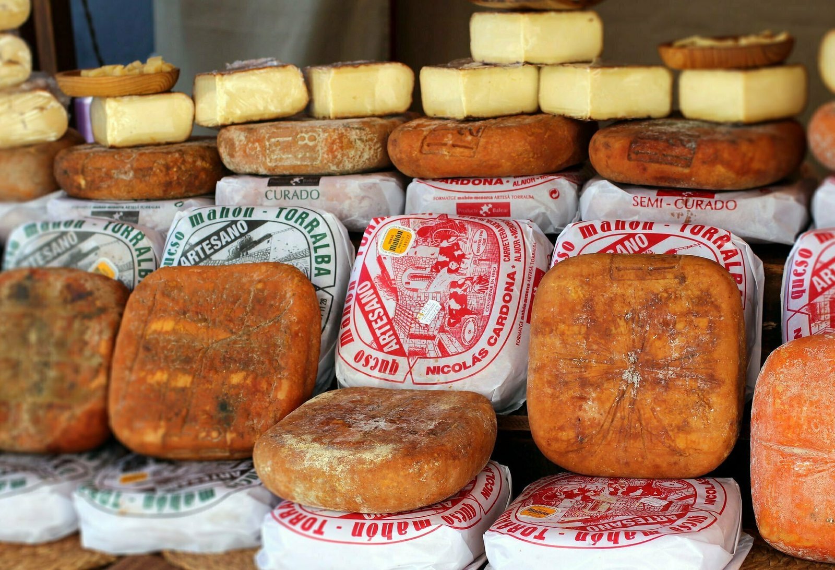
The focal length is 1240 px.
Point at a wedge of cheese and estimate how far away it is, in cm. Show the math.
Location: (606, 90)
Opposite edges: (539, 88), (671, 92)
Size in pixels = √((671 − 539)² + (92 − 88)²) = 132 px
True size ≈ 15.6 cm
Depth = focal length × true size / size in pixels = 1240 × 15.6 / 132 = 146.5 cm
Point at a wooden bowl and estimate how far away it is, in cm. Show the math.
Location: (725, 56)
Opposite edges: (661, 58), (790, 52)
Size in pixels = √((790 − 661)² + (58 − 52)²) = 129 px
True size ≈ 11.6 cm
Depth = focal length × true size / size in pixels = 1240 × 11.6 / 129 = 111.5 cm
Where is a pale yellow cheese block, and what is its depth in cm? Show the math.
Location: (535, 37)
Opposite edges: (470, 37), (602, 36)
Size in pixels = √((602 − 470)² + (37 − 36)²) = 132 px
True size ≈ 15.9 cm
Depth = focal length × true size / size in pixels = 1240 × 15.9 / 132 = 149.4 cm
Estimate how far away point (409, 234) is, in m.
1.56
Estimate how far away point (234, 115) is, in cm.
162.9
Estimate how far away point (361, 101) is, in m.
1.64
